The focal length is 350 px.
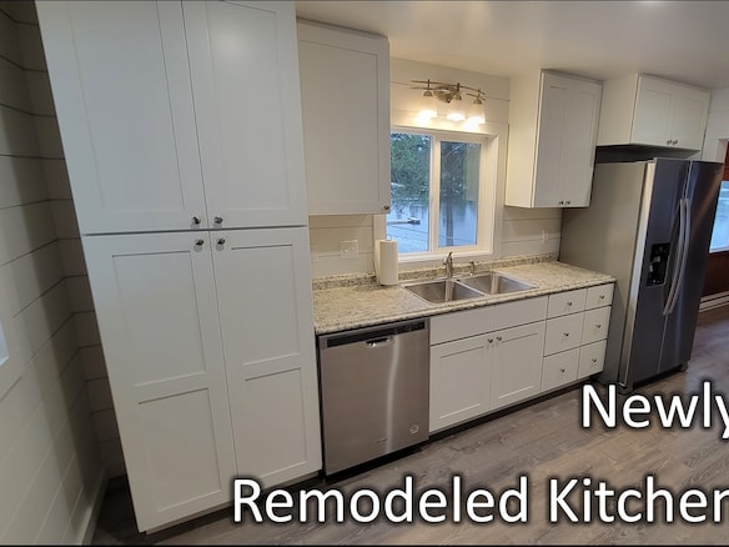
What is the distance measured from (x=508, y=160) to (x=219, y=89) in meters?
2.01

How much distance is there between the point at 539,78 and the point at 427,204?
1030 millimetres

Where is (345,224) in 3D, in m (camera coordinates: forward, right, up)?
(2.08, -0.11, 0.30)

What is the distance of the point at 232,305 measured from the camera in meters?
1.35

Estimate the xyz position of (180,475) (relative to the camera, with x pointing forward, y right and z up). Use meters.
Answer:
(1.42, -0.75, -0.82)

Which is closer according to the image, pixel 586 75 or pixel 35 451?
pixel 35 451

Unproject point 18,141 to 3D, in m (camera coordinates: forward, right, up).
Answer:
(1.24, -1.22, 0.47)

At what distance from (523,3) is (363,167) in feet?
3.03

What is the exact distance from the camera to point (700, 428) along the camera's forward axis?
2023 mm

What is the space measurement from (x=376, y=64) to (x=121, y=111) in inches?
45.0

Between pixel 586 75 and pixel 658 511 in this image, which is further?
pixel 586 75

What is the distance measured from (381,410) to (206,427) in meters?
0.79

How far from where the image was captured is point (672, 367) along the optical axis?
102 inches

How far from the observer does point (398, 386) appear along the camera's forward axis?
69.0 inches

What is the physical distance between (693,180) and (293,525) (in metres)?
3.05

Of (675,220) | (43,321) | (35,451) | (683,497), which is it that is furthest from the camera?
(675,220)

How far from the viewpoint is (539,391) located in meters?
2.27

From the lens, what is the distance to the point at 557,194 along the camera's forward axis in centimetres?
238

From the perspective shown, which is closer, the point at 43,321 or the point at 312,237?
the point at 43,321

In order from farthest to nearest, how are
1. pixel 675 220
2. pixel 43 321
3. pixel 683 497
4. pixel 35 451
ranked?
pixel 675 220 → pixel 683 497 → pixel 43 321 → pixel 35 451

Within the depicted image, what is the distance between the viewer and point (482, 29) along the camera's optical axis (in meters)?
1.63

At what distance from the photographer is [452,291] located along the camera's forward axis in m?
2.32

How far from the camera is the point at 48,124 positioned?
4.58 ft
